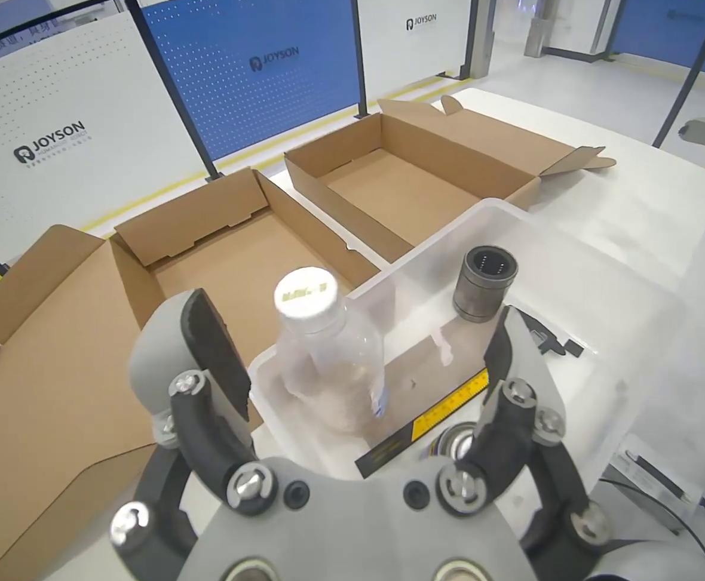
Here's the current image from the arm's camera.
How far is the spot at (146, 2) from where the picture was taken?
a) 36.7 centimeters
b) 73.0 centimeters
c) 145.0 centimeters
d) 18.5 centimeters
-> c)
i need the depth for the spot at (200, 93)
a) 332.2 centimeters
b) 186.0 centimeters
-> b)
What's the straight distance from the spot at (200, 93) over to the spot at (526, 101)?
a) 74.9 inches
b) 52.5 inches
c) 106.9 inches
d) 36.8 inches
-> c)
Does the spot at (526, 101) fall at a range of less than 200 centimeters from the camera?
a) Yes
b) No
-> b)
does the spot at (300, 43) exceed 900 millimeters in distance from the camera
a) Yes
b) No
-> a)
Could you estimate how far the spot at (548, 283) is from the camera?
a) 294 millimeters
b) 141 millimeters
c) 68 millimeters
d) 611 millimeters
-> a)
